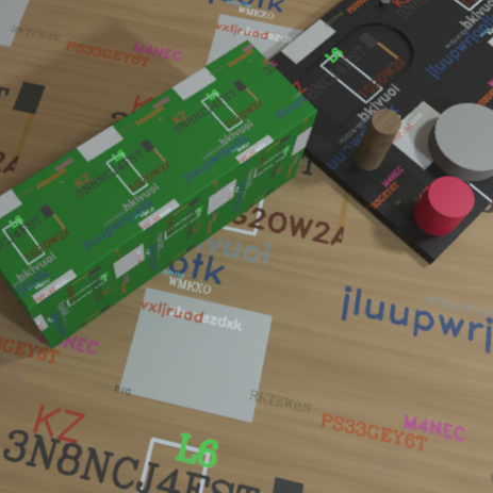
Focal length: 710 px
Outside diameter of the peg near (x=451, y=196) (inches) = 1.2
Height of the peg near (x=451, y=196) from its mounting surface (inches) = 1.1
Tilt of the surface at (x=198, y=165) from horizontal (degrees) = 0
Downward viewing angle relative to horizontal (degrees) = 67
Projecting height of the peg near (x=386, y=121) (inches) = 1.9
